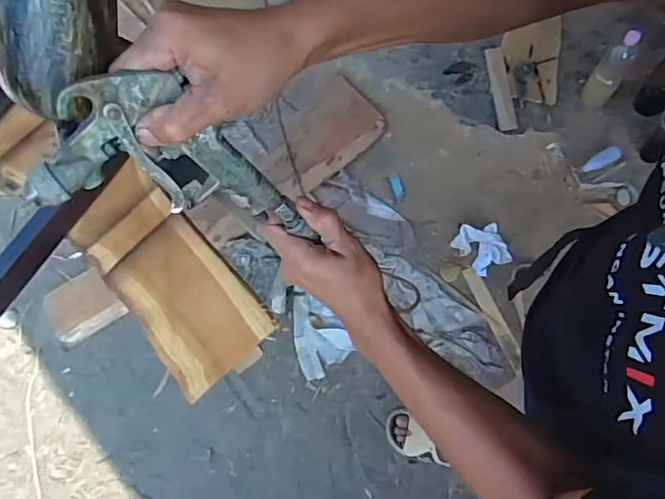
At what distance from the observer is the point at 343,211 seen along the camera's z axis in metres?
1.556

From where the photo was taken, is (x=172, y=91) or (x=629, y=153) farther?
(x=629, y=153)

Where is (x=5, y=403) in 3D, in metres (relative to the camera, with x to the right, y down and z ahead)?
(-0.906, 0.426, 1.476)

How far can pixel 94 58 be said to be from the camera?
0.334 metres

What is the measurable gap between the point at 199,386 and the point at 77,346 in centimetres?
97.2

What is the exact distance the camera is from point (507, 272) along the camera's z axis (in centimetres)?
146.7

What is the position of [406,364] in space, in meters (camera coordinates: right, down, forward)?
(0.064, 0.099, 0.460)

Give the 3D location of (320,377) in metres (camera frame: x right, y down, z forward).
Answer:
(-0.032, 0.347, 1.442)

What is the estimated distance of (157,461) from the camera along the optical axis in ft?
4.587

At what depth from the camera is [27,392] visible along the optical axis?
148.4 centimetres

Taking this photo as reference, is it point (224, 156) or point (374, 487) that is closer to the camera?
point (224, 156)

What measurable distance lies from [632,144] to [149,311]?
49.96 inches

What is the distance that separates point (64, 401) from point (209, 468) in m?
0.451

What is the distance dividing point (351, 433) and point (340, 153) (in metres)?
0.792

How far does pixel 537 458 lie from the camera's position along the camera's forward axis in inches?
17.17

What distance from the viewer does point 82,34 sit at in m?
0.322

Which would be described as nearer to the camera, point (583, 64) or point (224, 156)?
point (224, 156)

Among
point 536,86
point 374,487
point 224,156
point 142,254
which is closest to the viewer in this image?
point 224,156

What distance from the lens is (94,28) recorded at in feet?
1.069

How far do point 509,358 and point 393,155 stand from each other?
660 mm

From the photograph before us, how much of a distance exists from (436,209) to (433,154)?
0.163 metres

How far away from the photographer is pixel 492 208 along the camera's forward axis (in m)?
1.514

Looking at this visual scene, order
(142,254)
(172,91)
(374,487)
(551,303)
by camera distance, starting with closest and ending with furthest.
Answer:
(172,91) < (551,303) < (142,254) < (374,487)
